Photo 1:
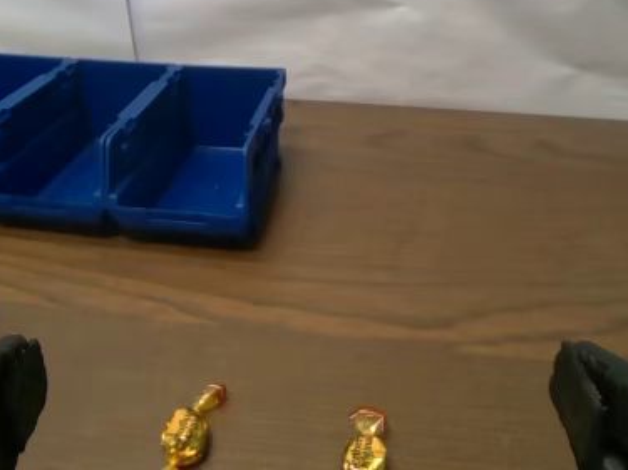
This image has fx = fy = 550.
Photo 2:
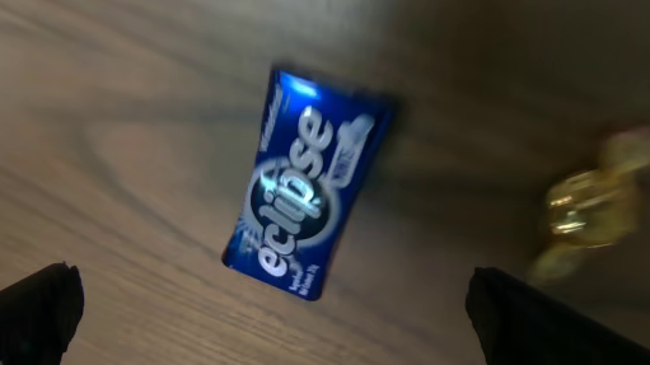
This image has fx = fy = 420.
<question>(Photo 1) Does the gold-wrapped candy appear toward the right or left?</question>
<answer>Left</answer>
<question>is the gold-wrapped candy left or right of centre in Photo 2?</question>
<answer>Right</answer>
